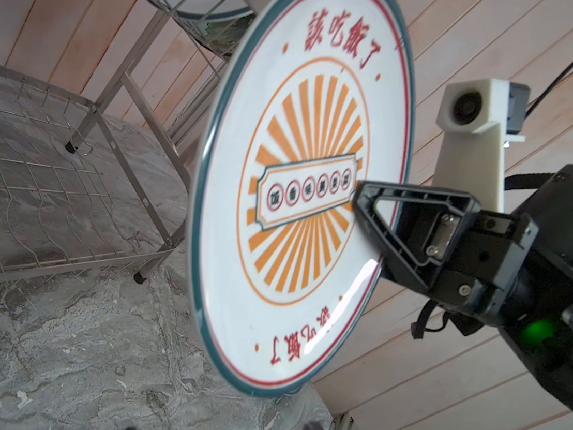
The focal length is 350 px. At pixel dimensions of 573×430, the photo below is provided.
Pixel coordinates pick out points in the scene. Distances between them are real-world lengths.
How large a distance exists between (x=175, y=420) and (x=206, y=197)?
1.150ft

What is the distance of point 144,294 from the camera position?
439mm

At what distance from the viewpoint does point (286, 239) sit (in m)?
0.17

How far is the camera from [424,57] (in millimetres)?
722

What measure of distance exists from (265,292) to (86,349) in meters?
0.28

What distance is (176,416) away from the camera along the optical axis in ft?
1.21

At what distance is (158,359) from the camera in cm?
39.5

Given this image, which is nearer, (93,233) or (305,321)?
(305,321)

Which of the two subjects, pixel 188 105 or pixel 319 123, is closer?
pixel 319 123

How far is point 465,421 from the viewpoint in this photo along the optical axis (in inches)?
26.84

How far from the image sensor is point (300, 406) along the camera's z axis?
595 mm

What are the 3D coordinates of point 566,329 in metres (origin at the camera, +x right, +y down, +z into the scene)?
(0.185, 0.074, 0.270)

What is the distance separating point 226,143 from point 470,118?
0.21 metres

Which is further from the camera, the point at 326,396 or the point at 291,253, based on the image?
the point at 326,396

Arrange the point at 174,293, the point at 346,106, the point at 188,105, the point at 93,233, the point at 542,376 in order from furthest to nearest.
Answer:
the point at 188,105, the point at 174,293, the point at 93,233, the point at 542,376, the point at 346,106

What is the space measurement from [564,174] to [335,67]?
0.20m

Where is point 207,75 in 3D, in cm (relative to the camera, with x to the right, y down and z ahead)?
(-18.8, -29.9, 80.3)

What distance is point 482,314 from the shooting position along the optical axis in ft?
0.73

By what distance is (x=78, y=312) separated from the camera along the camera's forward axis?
1.112ft

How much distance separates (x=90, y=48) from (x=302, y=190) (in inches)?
22.16

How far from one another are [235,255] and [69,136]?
51.1 cm

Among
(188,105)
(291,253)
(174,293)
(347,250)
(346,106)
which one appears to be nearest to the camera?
(291,253)

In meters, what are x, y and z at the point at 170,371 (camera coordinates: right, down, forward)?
(-0.143, 0.181, 0.399)
